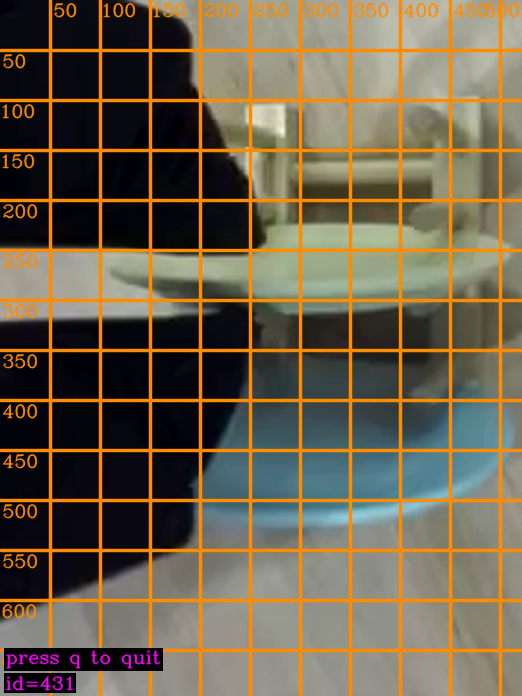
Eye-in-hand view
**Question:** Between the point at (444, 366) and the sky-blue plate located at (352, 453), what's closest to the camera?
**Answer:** The sky-blue plate located at (352, 453), I think.

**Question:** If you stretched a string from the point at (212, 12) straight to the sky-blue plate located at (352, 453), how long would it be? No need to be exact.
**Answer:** Straight line: 18 centimeters.

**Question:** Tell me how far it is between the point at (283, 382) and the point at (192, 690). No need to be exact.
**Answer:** approx 15 centimeters

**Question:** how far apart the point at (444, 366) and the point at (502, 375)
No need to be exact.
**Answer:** Roughly 3 centimeters in a straight line.

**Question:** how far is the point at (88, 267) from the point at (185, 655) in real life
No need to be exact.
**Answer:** Roughly 16 centimeters.

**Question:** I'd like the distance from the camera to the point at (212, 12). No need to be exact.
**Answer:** Maybe 31 centimeters.

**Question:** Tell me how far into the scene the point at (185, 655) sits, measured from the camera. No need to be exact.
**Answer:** Approximately 36 centimeters.

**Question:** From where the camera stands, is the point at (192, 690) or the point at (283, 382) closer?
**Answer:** The point at (283, 382), by the look of it.

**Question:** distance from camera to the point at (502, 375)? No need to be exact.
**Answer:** Close to 29 centimeters.

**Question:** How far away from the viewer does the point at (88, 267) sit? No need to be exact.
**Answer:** It's 35 centimeters away.

